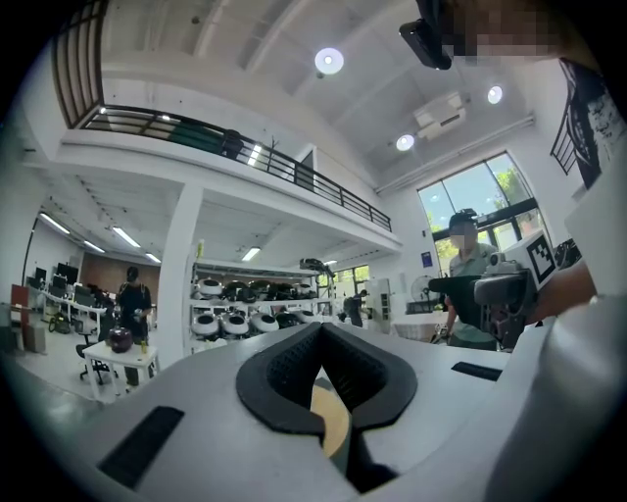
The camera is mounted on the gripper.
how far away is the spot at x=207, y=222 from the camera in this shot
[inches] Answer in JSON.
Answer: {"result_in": 96.1}
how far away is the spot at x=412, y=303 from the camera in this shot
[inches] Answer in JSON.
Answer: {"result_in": 151.8}
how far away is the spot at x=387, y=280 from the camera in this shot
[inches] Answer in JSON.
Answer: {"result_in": 173.0}
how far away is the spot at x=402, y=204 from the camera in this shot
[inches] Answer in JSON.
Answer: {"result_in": 185.7}
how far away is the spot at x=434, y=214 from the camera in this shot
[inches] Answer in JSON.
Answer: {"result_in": 157.7}
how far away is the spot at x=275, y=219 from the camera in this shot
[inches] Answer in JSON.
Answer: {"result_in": 105.0}
